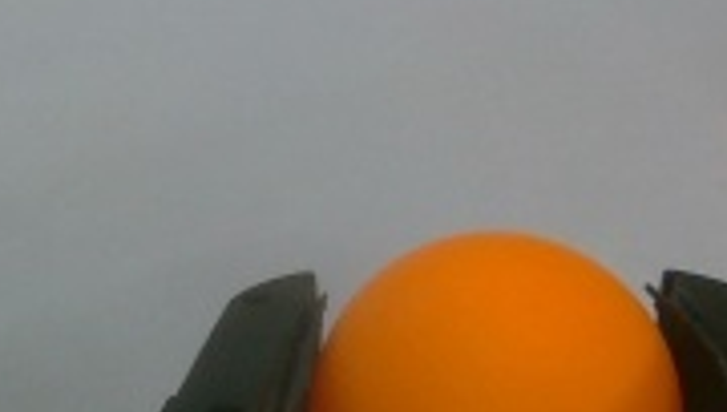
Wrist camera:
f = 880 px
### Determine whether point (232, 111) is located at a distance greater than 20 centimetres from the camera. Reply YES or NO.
YES

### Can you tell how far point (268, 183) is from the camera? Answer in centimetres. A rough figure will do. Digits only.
26

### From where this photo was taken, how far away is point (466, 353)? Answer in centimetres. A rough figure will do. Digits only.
7

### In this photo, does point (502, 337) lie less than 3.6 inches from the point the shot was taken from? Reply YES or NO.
YES

